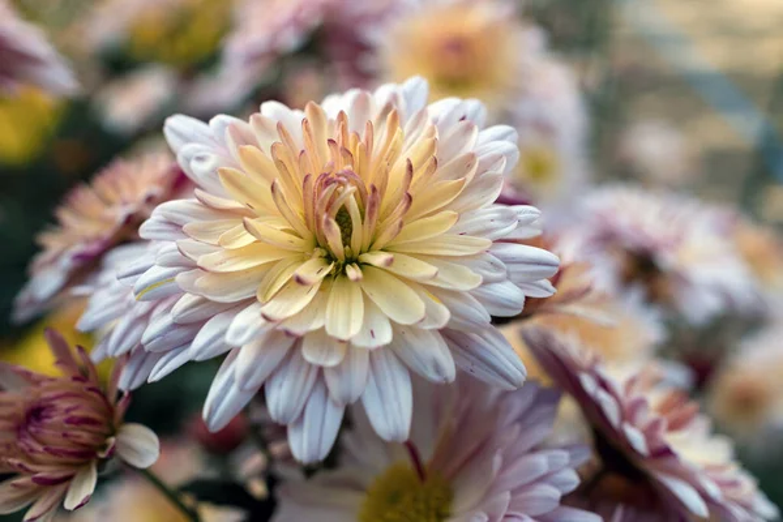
<question>Determine the distance from the cream colored petal located at <426, 227> to the layered petal rosette located at <343, 255>.
(A) 6.8 cm
(B) 3.1 cm
(C) 1.4 cm
(D) 14.8 cm</question>
<answer>C</answer>
<question>Determine the distance from the white petal located at <388, 397> to the point at <191, 155>.
(A) 5.4 cm
(B) 11.8 cm</question>
<answer>A</answer>
<question>Determine the distance from the point at <255, 290> to the point at <359, 230>.</question>
<answer>1.9 cm</answer>
<question>How far does the camera sit from the point at <435, 268>?
(A) 10.3 cm
(B) 17.9 cm</question>
<answer>B</answer>
<question>How much distance separates the camera from the white petal located at <388, 397>?
(A) 9.2 cm
(B) 17.4 cm</question>
<answer>B</answer>
<question>In this picture, how far from the camera is the layered petal rosette located at <343, 255>?
(A) 12.2 cm
(B) 18.9 cm
(C) 7.8 cm</question>
<answer>B</answer>
<question>More than 10 cm between the camera and the cream colored petal located at <426, 227>?
(A) Yes
(B) No</question>
<answer>A</answer>
<question>Guess how far the point at <255, 290> is from the lens.
(A) 4.5 cm
(B) 11.4 cm
(C) 7.1 cm
(D) 18.2 cm</question>
<answer>D</answer>
